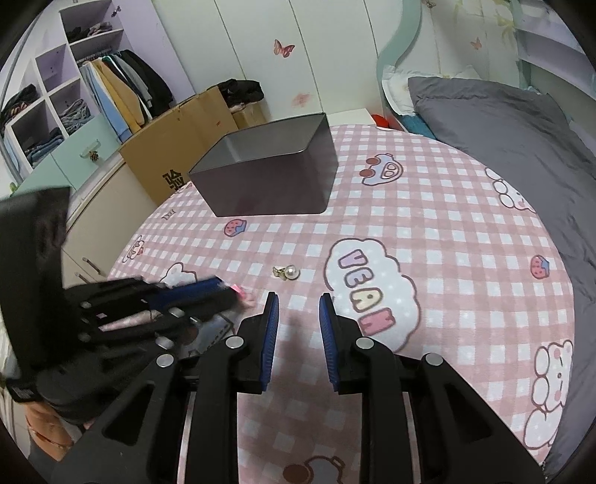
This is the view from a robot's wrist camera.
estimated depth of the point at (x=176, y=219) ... 30.2 cm
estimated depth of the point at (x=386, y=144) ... 26.8 cm
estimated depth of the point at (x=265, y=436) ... 10.3 cm
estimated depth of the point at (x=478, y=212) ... 15.9 cm
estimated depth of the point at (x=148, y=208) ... 95.7 cm
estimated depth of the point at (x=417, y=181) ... 20.7 cm
